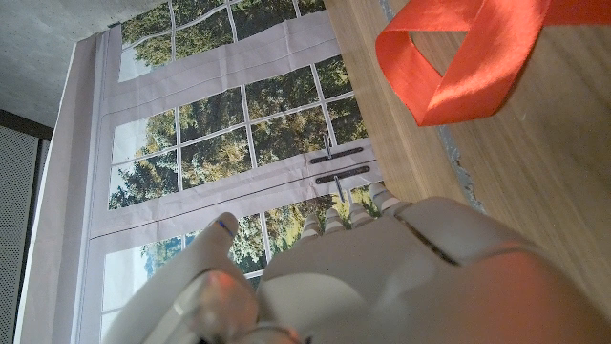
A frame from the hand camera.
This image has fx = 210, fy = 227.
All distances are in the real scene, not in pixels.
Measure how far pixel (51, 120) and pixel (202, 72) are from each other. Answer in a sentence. Going straight from pixel (51, 120) to pixel (202, 72) covers 119.8 centimeters.
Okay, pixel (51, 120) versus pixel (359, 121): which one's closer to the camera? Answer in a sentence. In the comparison between pixel (51, 120) and pixel (359, 121), the closer to the camera is pixel (359, 121).
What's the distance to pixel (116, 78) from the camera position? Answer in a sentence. Along the camera's viewing axis, pixel (116, 78) is 68.1 centimeters out.
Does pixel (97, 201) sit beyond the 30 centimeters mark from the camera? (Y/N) Y
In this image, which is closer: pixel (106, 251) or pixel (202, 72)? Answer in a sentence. Weighing pixel (106, 251) against pixel (202, 72) for camera distance, the nearer is pixel (106, 251).
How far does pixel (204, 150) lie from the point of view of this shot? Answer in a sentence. The picture puts pixel (204, 150) at a depth of 55.0 centimeters.
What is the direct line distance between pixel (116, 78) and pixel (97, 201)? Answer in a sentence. The vector from pixel (116, 78) to pixel (97, 201) has a length of 37.2 centimeters.
